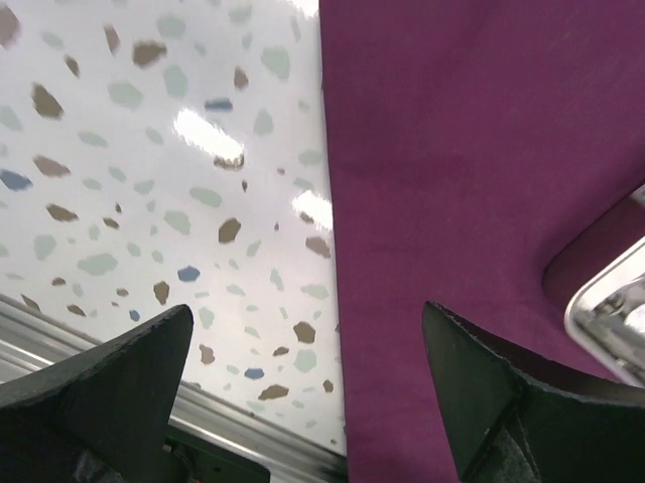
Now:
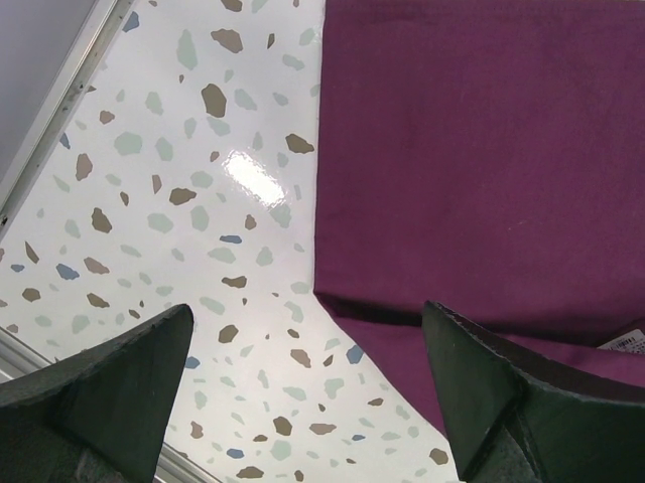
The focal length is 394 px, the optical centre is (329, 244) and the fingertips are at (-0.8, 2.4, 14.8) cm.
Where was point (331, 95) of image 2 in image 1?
out of view
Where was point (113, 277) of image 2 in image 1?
[76, 178]
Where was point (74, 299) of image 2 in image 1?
[30, 215]
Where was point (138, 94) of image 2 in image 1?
out of view
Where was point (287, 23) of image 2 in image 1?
out of view
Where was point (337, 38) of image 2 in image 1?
out of view
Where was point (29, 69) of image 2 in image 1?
out of view
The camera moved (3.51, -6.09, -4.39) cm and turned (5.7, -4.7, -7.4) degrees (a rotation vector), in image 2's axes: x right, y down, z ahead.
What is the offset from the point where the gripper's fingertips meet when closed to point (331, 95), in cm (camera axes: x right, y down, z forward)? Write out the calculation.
Match in image 1: out of view, so can't triangulate
Estimated depth ≈ 24.6 cm
Right of the camera = (x − centre x) × depth ÷ focal length = (331 − 329) × 24.6 ÷ 394 = 0.1 cm
Down from the camera = (y − centre y) × depth ÷ focal length = (95 − 244) × 24.6 ÷ 394 = -9.3 cm
From the fingertips = (right, down, depth) − fingertips = (0.1, -9.3, 24.6) − (-0.8, 2.4, 14.8) = (0.9, -11.7, 9.8) cm
If I closed now, would that point be between the fingertips? no
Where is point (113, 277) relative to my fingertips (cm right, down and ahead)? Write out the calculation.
Match in image 1: (76, 178)
Lens distortion: small
With the camera's turn undone = (76, 178) rotated by (-5.7, 4.7, 7.4) degrees = (130, 192)
Shift in y = 192 − 277 = -85 px
Pixels from centre = 192 − 244 = -52 px
Depth = (focal length × move down − pixels from centre × move ahead) ÷ shift = (394 × (-6.09) − (-52) × (-4.39)) ÷ (-85) = (-2399.46 − 228.28) ÷ (-85) = -2627.74 ÷ (-85) = 30.9 cm
Right of the camera ≈ -17.1 cm
Down from the camera ≈ 2.6 cm
From the fingertips = (right, down, depth) − fingertips = (-17.1, 2.6, 30.9) − (-0.8, 2.4, 14.8) = (-16.3, 0.2, 16.1) cm
If I closed now, would that point be between the fingertips? no
